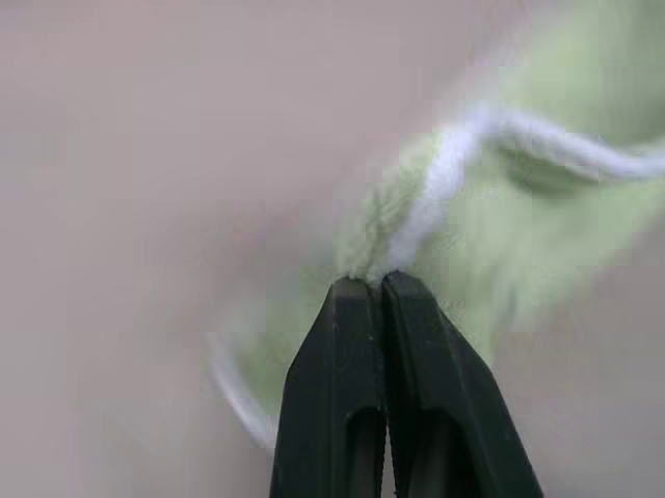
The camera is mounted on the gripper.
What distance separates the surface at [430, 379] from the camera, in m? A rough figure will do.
0.06 meters
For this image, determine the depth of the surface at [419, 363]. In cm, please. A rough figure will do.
6 centimeters
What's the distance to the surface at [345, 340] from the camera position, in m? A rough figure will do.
0.07 meters
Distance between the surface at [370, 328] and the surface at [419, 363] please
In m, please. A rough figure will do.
0.01 meters
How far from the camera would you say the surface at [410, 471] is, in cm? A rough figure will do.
6 centimeters
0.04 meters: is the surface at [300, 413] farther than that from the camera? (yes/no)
Yes
